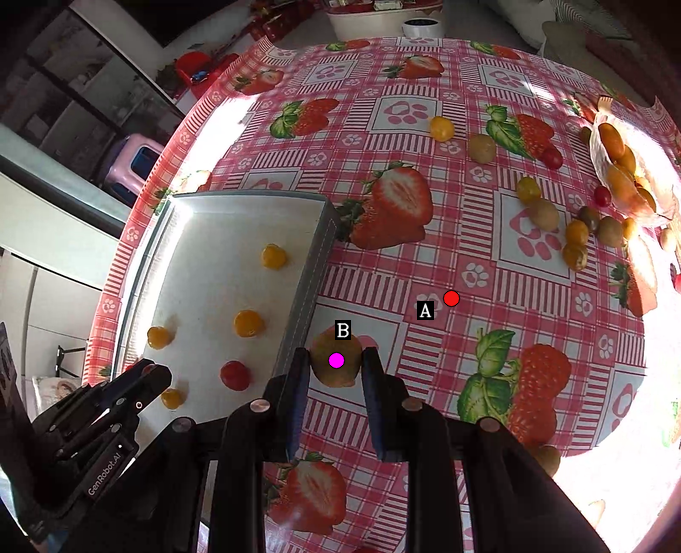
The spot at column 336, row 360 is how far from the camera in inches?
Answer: Around 4.5 inches.
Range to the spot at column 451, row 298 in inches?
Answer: It's roughly 6.5 inches from the lens.
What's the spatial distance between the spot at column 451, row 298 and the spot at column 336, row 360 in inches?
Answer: It's about 3.8 inches.
